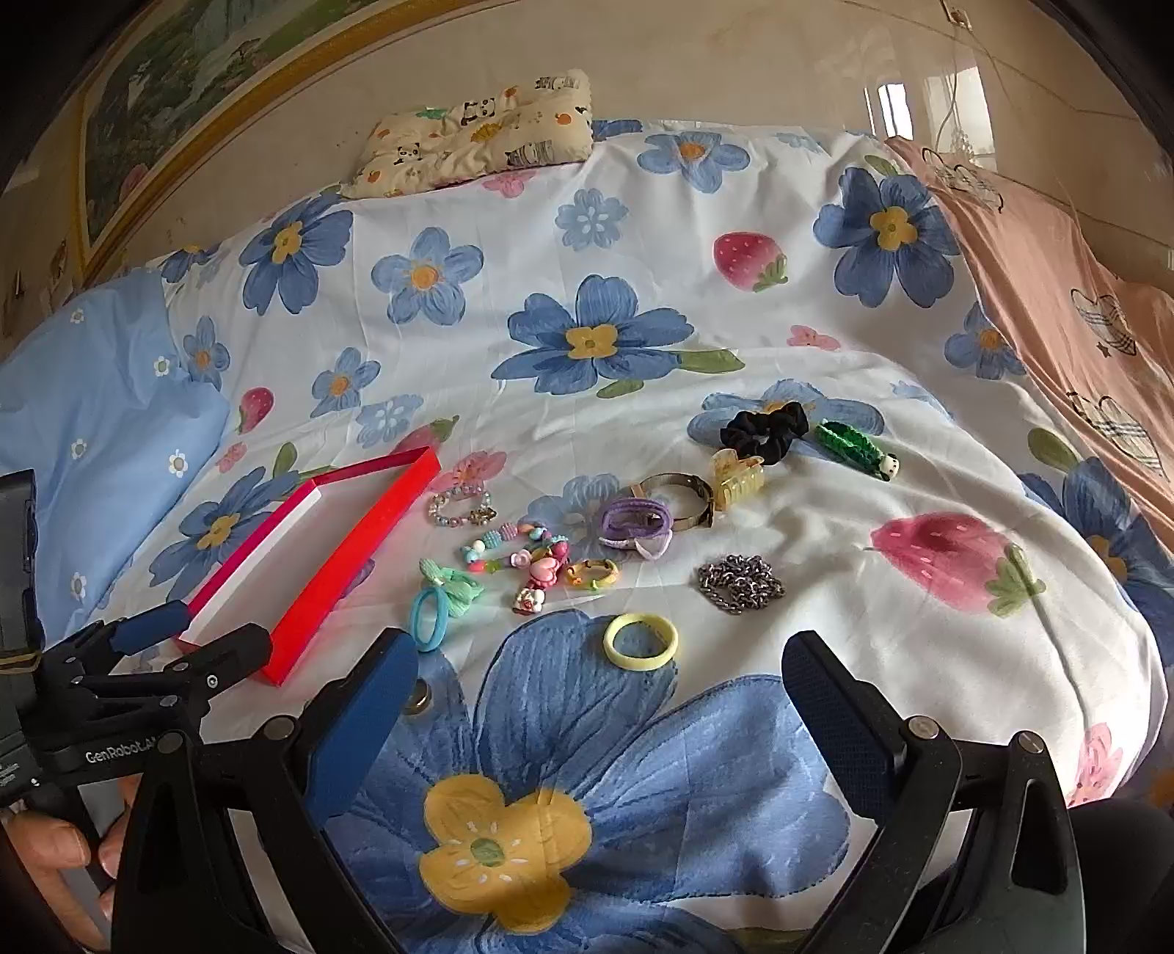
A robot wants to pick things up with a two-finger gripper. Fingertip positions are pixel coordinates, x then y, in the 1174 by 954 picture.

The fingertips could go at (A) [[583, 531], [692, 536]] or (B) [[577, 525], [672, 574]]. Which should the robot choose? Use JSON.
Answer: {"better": "A", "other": "slips"}

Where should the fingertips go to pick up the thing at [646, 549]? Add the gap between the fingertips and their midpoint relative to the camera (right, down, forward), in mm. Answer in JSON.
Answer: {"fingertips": [[597, 520], [685, 543]], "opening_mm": 68, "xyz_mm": [28, 19, 295]}

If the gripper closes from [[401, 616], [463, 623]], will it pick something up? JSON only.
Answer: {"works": true}

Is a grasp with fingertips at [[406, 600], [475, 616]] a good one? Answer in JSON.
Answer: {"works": true}

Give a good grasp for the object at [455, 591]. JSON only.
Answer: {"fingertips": [[403, 604], [473, 622]]}

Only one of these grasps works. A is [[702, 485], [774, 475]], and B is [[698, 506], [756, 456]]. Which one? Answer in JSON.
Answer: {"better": "A", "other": "blocked"}

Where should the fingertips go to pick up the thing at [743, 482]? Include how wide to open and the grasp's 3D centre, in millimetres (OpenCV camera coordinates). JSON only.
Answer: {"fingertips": [[701, 459], [773, 499]], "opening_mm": 75, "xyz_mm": [100, -17, 313]}

